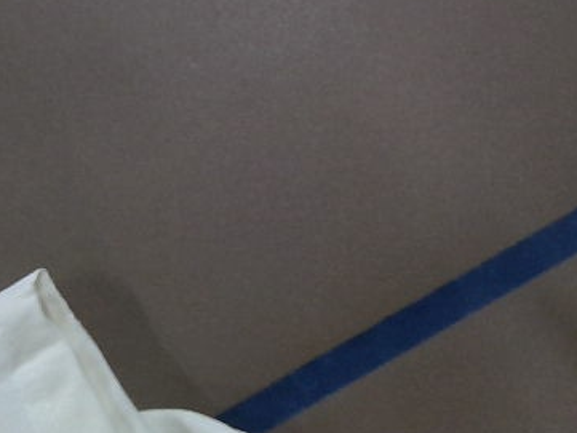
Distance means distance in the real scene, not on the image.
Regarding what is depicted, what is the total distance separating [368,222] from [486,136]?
1.52 inches

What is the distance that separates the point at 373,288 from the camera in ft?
0.639

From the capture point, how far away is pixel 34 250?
0.199 meters

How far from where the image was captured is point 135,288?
19.7 centimetres

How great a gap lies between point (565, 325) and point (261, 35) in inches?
4.35

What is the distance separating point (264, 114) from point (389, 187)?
0.128 feet

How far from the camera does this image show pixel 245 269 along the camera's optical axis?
197mm

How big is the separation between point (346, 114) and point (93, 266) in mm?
80

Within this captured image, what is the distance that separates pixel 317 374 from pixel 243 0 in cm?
10.4

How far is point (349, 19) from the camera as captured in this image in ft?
0.668

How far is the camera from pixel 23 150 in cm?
20.3

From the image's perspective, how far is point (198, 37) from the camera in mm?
205

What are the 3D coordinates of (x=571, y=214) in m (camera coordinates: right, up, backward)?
(0.073, 0.000, -0.195)

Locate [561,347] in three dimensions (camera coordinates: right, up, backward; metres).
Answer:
(0.069, -0.033, -0.191)

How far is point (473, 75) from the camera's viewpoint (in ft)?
0.657

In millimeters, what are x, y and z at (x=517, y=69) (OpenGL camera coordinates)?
(61, 39, -200)

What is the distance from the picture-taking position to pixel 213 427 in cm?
18.4
